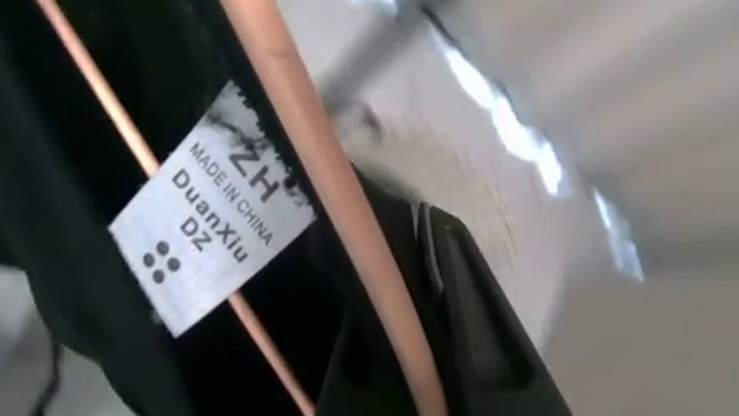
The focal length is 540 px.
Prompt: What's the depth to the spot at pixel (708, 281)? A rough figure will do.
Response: 118cm

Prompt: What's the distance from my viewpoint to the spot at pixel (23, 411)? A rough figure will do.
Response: 68cm

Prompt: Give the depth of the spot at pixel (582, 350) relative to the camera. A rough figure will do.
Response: 130cm

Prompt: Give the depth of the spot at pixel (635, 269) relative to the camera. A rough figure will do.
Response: 135cm

